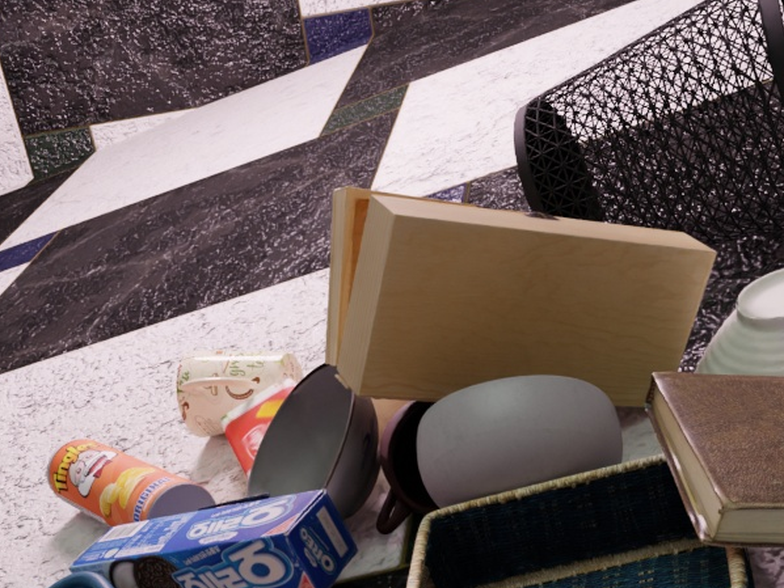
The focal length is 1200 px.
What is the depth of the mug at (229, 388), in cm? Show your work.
Edges: (175, 377), (302, 376)
True size ≈ 11.5 cm
Size in pixels = √((302 − 175)² + (377 − 376)²) = 127 px
Depth = focal length × true size ÷ size in pixels = 1200 × 11.5 ÷ 127 = 108.7 cm
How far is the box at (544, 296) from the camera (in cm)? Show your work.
Edges: (330, 284), (690, 333)
True size ≈ 25.7 cm
Size in pixels = √((690 − 330)² + (333 − 284)²) = 363 px
Depth = focal length × true size ÷ size in pixels = 1200 × 25.7 ÷ 363 = 85.0 cm
